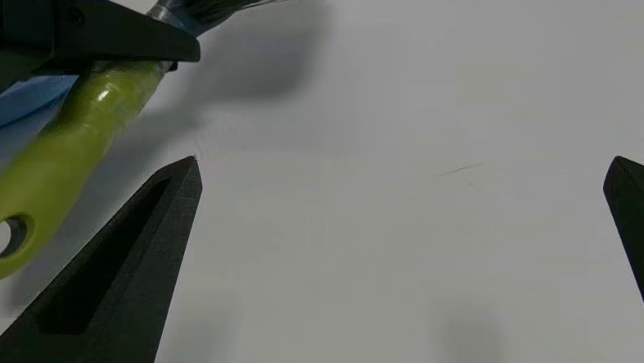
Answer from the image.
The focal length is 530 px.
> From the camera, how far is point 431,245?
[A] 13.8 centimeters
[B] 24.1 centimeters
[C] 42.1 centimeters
B
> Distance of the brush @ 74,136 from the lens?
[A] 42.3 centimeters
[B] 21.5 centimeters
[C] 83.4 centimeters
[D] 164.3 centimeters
B
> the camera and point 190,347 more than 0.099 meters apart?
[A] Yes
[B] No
A
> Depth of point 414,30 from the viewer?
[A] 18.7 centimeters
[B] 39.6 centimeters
B
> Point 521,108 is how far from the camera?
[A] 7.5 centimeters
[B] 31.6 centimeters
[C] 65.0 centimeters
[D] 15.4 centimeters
B
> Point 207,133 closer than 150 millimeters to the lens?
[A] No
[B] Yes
A
